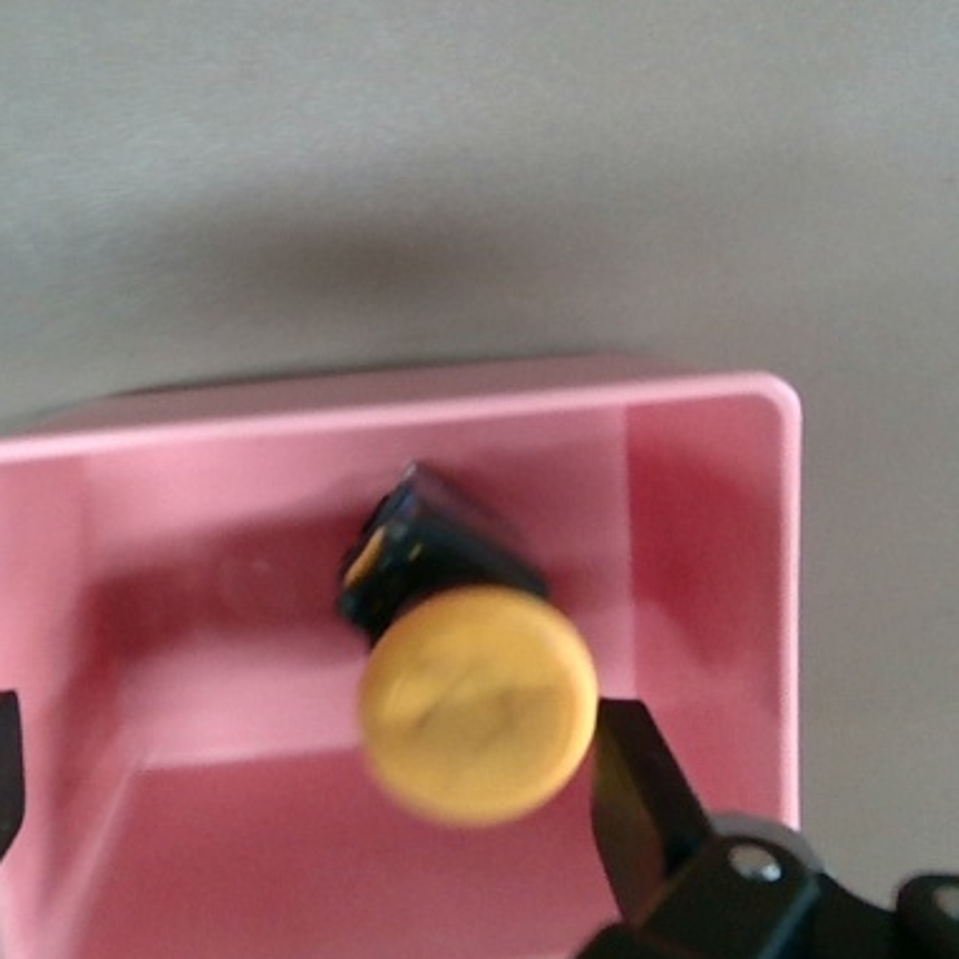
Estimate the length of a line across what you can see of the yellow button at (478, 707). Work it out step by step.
Actual span ≈ 3.9 cm
Edges: (478, 587), (478, 824)
Apparent span = 824 − 587 = 237 px
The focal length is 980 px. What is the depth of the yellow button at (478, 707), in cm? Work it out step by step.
Distance = focal length × actual span ÷ apparent span = 980 × 3.9 ÷ 237 = 16.1 cm
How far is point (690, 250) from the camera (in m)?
0.229
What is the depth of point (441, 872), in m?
0.207
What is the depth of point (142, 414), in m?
0.187
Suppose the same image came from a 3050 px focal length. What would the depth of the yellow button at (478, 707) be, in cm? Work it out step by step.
Distance = focal length × actual span ÷ apparent span = 3050 × 3.9 ÷ 237 = 50.2 cm
